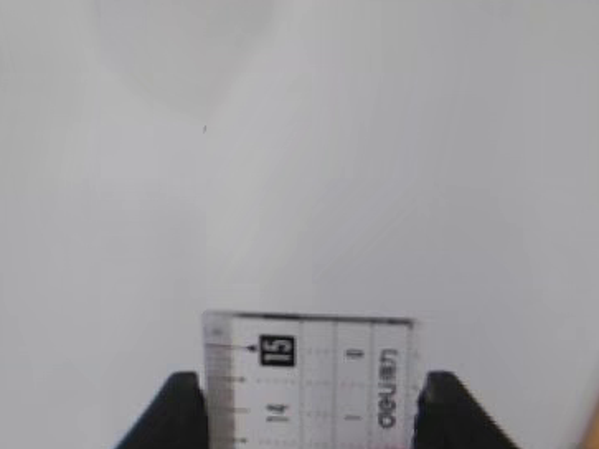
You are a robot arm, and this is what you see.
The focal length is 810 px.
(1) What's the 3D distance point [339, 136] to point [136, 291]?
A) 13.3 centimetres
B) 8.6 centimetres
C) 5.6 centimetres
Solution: B) 8.6 centimetres
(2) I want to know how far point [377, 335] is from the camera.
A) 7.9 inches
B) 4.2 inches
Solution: B) 4.2 inches
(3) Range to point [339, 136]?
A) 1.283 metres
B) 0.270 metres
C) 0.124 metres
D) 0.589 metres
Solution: B) 0.270 metres
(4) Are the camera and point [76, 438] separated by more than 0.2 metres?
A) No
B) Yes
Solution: B) Yes
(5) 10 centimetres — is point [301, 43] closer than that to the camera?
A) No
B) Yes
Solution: A) No
